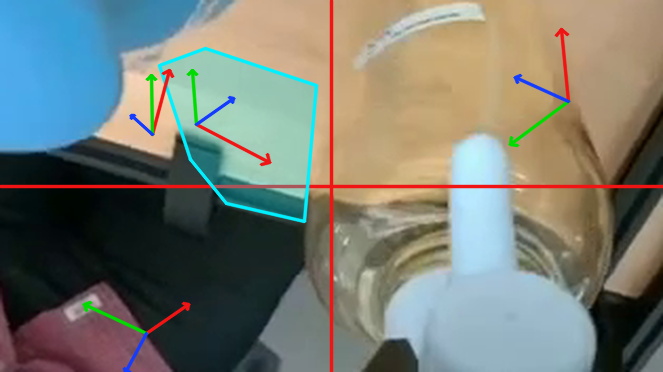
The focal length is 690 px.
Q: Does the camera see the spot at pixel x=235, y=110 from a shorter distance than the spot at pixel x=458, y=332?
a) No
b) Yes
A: a
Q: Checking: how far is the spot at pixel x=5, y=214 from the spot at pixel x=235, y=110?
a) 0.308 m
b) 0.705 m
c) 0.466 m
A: a
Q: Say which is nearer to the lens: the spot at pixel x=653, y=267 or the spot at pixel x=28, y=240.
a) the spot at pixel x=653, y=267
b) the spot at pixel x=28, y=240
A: a
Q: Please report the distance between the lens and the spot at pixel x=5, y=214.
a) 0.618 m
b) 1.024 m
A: a
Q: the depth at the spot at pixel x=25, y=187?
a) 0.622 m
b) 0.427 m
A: a
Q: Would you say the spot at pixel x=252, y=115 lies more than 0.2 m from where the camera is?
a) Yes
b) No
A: a
